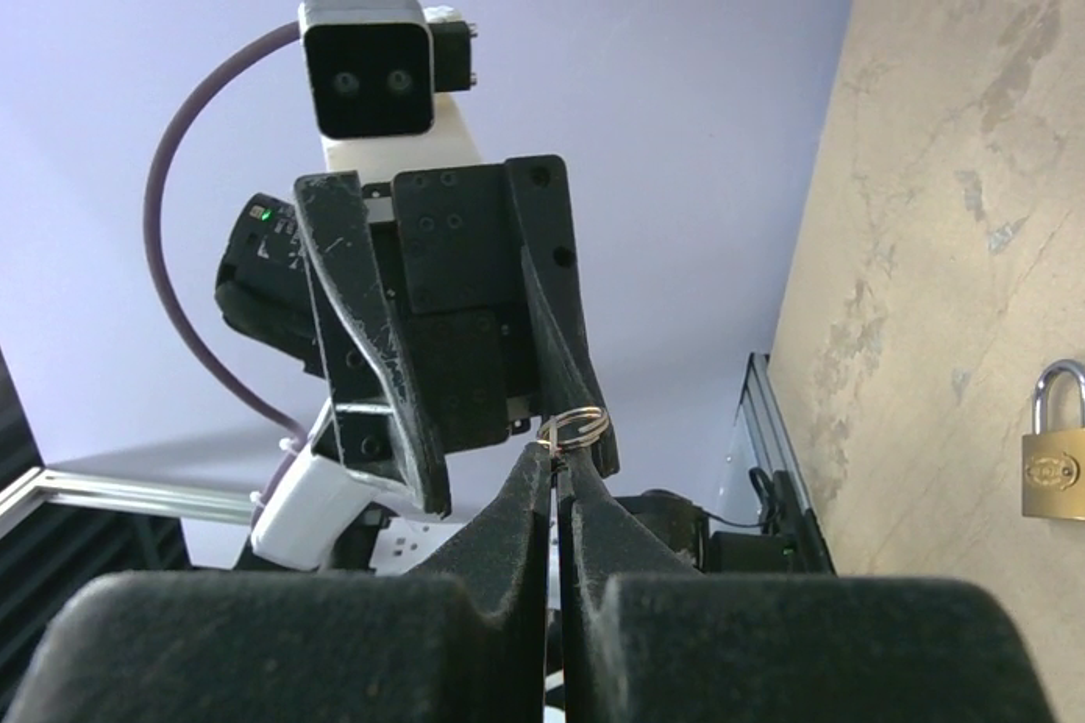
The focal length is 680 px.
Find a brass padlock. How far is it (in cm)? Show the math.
Position in the image: (1067, 453)
Endpoints: (1069, 361), (1069, 517)
Apparent size = 517 − 361 = 156 px
True size ≈ 5.7 cm
Distance from the camera = focal length × true size / apparent size = 680 × 5.7 / 156 = 24.8 cm
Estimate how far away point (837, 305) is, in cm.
50.7
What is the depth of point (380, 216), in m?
0.229
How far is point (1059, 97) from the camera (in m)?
0.270
